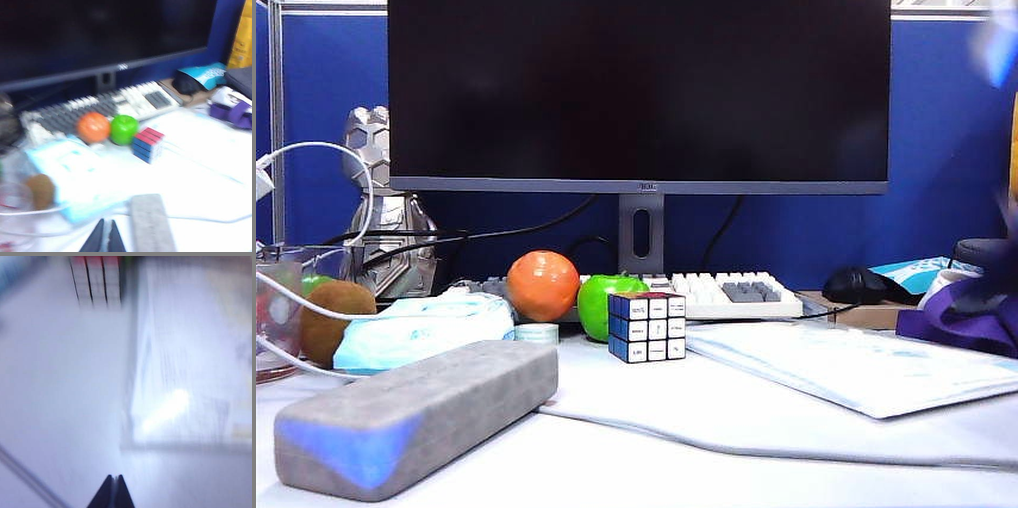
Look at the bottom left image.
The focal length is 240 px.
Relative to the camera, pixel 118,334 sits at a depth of 11 in.
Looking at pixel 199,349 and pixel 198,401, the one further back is pixel 199,349.
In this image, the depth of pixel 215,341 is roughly 10 in.
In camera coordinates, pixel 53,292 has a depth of 13 in.
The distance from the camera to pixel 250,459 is 7 in.
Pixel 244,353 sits 9 in from the camera.
